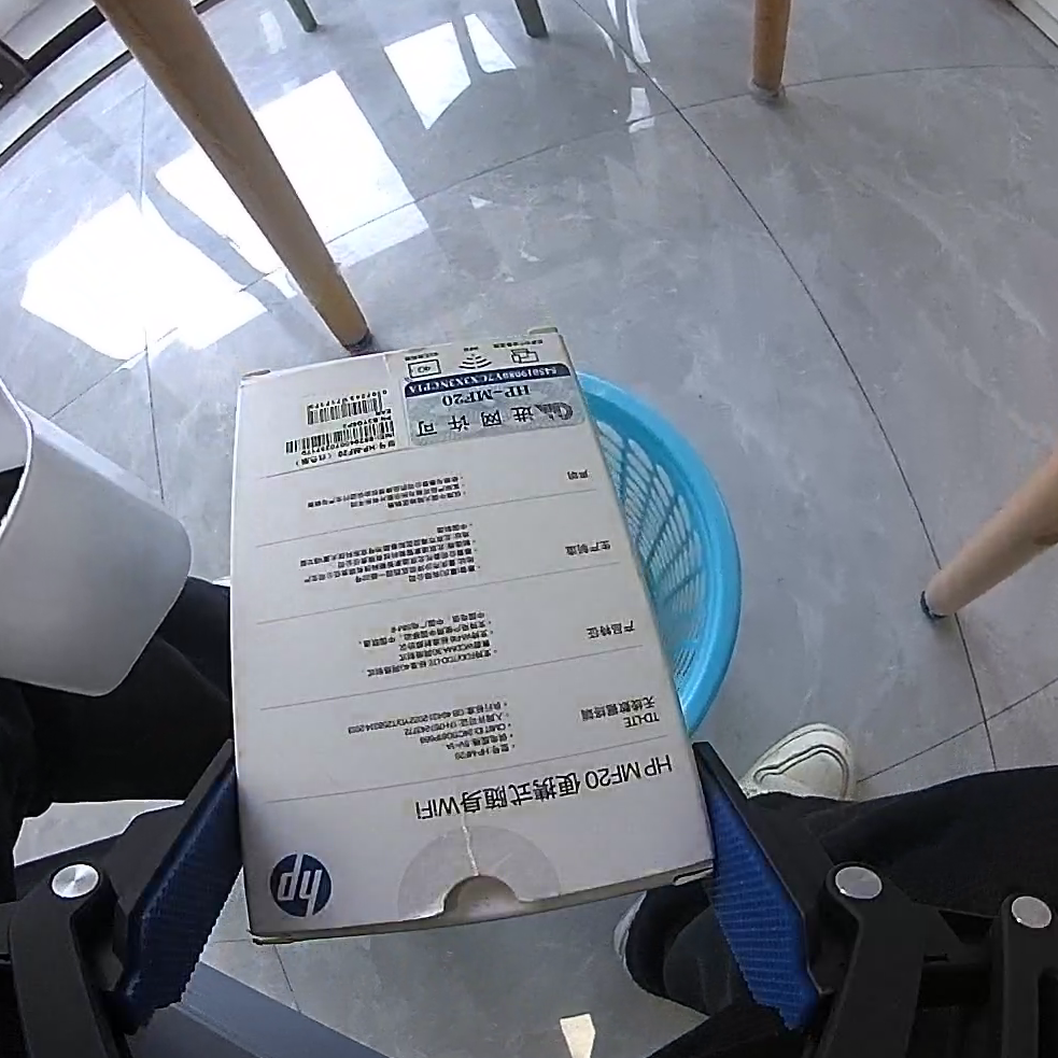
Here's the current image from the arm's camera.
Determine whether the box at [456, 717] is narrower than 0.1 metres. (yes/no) Yes
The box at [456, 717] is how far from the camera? About 10.9 centimetres.
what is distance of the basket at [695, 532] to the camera Looks like 37.0 centimetres.
